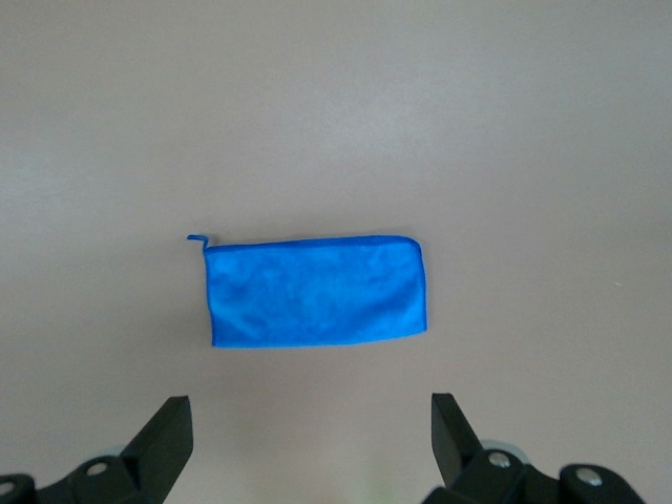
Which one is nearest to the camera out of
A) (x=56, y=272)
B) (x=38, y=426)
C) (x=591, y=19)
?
(x=591, y=19)

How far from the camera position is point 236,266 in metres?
0.539

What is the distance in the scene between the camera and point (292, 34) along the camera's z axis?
0.485m

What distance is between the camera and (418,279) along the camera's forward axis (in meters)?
0.547

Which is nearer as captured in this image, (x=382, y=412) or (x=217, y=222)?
(x=217, y=222)

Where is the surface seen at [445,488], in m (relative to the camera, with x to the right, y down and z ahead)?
(0.024, 0.052, 0.089)

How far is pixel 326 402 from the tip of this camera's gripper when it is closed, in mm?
448

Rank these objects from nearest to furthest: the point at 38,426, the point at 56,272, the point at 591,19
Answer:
the point at 591,19 → the point at 56,272 → the point at 38,426

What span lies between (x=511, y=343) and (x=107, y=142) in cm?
60.1

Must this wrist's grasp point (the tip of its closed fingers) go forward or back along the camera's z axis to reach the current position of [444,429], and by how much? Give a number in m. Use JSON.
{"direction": "back", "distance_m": 0.036}

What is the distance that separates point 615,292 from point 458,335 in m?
0.227

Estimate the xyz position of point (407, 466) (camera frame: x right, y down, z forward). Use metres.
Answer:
(0.104, 0.321, 0.608)

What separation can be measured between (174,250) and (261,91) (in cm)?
23.3

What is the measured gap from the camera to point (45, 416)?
0.575 metres

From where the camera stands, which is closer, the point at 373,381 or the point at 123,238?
the point at 123,238

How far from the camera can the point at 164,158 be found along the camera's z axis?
51.1cm

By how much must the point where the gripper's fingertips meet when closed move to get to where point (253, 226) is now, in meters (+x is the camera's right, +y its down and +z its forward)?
(-0.100, -0.096, 0.368)

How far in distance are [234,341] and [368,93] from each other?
1.215 feet

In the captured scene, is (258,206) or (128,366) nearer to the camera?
(258,206)

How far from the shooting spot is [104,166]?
51.1 cm

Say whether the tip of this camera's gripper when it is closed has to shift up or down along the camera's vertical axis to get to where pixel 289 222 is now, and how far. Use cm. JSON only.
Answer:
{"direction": "up", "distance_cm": 10.1}

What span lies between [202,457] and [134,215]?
0.363 meters

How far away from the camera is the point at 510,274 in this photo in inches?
21.72

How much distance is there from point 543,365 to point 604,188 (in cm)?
25.8

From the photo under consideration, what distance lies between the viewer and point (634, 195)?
1.750ft

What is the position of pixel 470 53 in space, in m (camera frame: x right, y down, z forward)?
(0.162, -0.246, 0.494)

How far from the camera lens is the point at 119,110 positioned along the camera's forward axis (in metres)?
0.498
